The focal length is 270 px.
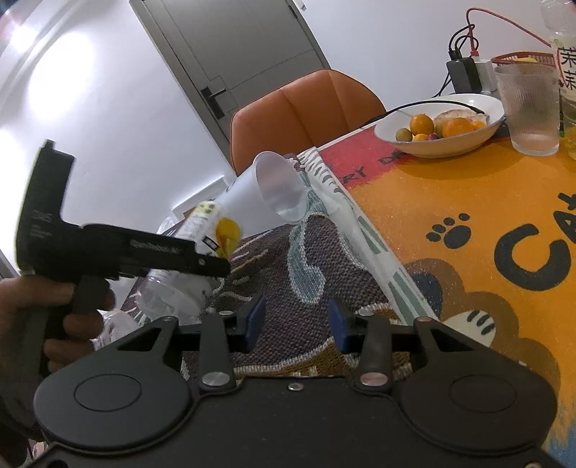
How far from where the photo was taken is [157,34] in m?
1.170

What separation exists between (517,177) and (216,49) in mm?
1731

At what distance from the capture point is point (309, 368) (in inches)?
6.24

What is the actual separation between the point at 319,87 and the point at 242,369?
785 millimetres

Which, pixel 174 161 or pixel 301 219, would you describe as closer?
pixel 301 219

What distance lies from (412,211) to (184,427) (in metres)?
0.257

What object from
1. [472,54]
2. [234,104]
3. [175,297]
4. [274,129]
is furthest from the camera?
[234,104]

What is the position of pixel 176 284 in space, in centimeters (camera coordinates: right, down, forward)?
(-10.0, 3.9, 21.0)

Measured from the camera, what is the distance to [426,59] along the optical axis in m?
0.644

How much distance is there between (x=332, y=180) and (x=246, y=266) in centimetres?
15.9

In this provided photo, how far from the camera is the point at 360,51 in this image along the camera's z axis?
3.283 feet

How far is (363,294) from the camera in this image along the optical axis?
0.163 metres

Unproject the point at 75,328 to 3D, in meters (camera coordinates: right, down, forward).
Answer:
(-0.143, 0.058, 0.124)

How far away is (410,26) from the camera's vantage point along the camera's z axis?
23.18 inches

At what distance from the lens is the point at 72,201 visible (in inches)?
61.16

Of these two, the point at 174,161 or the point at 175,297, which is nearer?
the point at 175,297

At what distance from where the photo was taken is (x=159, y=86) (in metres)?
1.358

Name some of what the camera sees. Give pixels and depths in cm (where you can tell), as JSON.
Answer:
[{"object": "ribbed glass", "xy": [529, 108]}, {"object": "orange cat mat", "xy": [468, 202], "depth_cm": 21.4}]
